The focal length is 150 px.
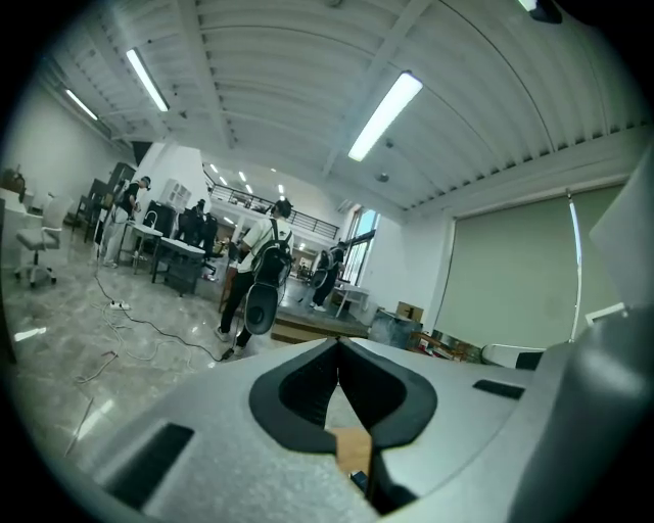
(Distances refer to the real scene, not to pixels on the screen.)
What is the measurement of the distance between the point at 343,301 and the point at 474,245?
247.2 centimetres

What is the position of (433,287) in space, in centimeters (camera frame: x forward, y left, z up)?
(203.3, -148.0, -38.9)

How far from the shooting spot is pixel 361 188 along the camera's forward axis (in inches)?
110.12

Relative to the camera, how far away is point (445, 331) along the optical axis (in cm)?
179.9

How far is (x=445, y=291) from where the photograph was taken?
202.6 centimetres

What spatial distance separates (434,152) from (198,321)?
11.746 feet

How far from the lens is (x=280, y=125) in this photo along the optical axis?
1.694m

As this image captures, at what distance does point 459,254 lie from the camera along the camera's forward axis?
1.951 m

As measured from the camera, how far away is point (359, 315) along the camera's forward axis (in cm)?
338.0

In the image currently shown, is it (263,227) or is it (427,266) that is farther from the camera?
(427,266)

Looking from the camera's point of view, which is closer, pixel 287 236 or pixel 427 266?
pixel 287 236

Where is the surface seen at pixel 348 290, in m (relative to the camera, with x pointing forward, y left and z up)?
(3.072, -0.321, -0.594)

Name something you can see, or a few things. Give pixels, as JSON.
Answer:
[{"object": "ribbed ceiling", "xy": [306, 82]}]

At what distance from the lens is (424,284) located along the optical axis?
2.207 metres

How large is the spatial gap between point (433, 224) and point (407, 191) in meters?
0.734

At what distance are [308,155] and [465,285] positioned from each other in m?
3.127

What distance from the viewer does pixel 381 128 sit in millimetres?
1172

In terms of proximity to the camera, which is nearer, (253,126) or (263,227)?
(263,227)
